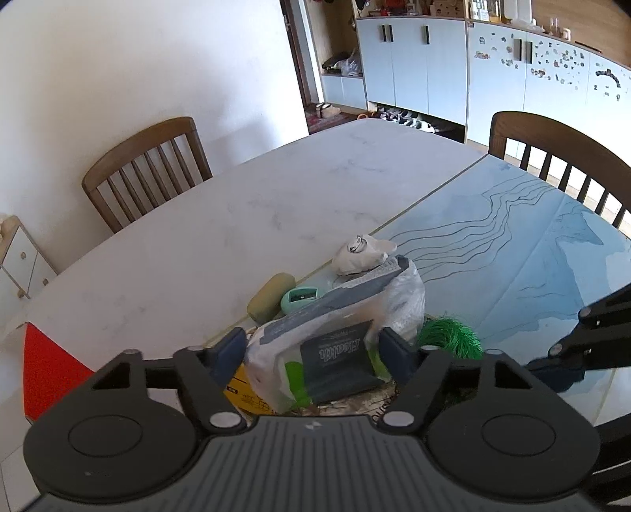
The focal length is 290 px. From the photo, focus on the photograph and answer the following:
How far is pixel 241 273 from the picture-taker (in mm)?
308

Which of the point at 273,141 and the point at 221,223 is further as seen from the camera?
the point at 273,141

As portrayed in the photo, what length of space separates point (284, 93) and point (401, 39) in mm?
1330

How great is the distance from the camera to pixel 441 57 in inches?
60.96

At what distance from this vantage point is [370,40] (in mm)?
1895

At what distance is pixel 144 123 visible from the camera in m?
0.869

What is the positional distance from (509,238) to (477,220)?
0.046m

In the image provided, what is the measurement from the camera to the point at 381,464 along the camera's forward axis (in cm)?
4.5

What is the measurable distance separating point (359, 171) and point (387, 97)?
89.60 inches

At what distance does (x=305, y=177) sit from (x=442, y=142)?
0.250 meters

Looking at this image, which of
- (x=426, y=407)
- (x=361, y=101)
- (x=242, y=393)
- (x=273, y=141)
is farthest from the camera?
(x=361, y=101)

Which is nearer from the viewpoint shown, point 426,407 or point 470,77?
point 426,407

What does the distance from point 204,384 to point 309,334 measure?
64 millimetres

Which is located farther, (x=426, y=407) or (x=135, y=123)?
(x=135, y=123)

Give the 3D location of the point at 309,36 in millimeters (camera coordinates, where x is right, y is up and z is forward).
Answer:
(-31, 2247, 2306)

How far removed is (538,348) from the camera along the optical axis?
187 millimetres

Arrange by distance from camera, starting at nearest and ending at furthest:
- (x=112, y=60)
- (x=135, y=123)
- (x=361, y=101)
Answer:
(x=112, y=60), (x=135, y=123), (x=361, y=101)

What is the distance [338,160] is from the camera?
1.446 feet

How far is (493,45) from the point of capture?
3.897 ft

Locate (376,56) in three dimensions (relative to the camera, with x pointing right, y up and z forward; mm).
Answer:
(532, 1700, 1970)

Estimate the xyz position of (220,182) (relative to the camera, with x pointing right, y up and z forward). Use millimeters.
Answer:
(-152, 131, 459)

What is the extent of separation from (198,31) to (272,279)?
1083 millimetres

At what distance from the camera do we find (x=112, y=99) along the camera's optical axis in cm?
73.9
